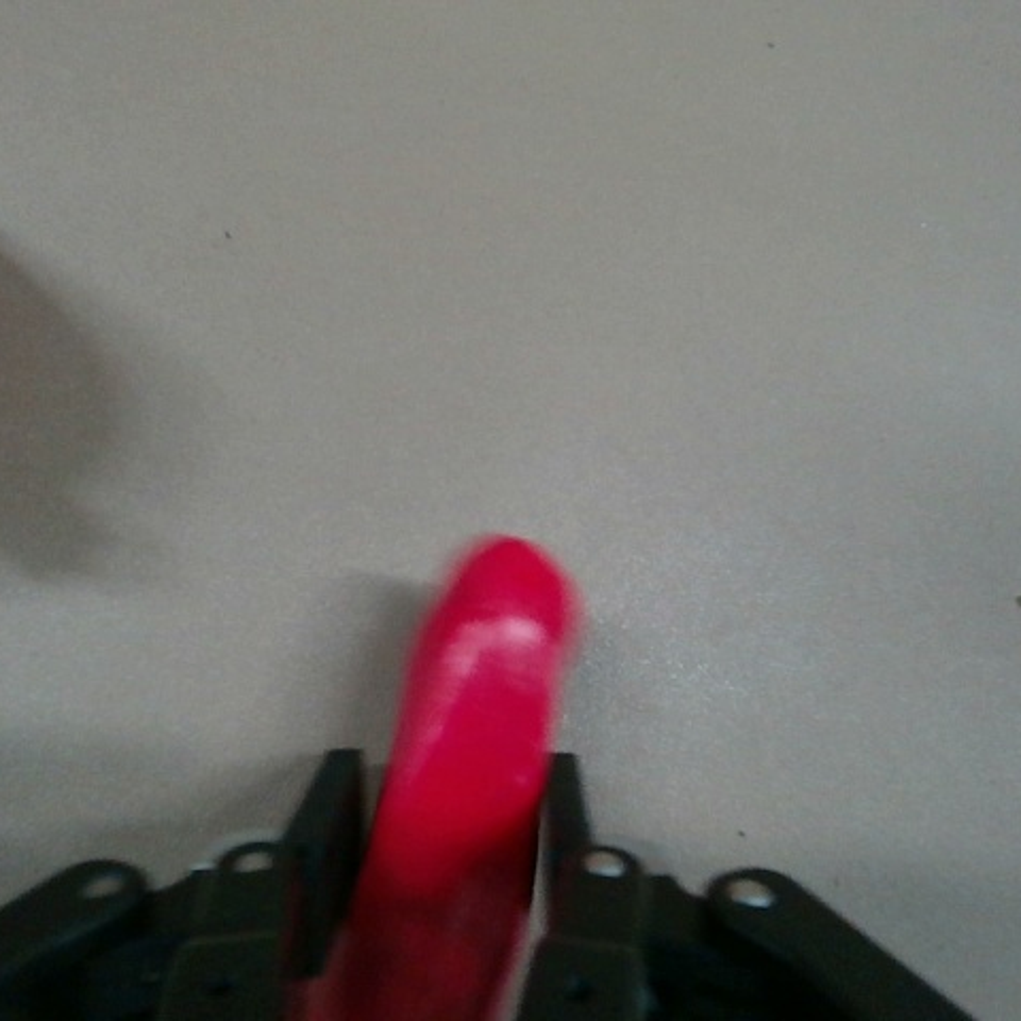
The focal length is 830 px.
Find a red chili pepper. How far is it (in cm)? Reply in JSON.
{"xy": [426, 947], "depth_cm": 12.9}
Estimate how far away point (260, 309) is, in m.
0.184
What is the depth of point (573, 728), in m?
0.179
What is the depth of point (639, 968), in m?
0.089
